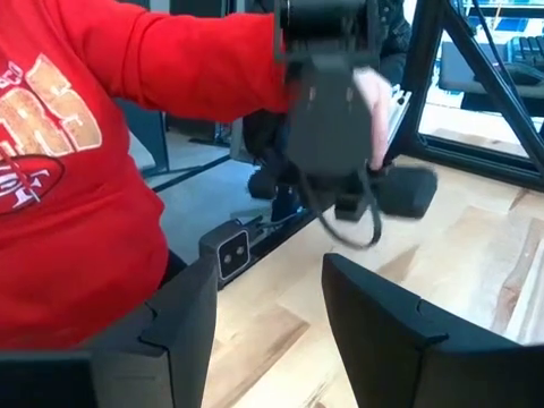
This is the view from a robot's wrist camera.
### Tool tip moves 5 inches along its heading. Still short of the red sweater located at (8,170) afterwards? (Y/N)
Y

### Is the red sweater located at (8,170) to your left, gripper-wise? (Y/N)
Y

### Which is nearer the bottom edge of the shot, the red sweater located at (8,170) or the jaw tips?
the jaw tips

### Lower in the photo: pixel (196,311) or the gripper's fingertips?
pixel (196,311)

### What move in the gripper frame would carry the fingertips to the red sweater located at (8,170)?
left by 8.9 inches; down by 1.3 inches; forward by 9.0 inches

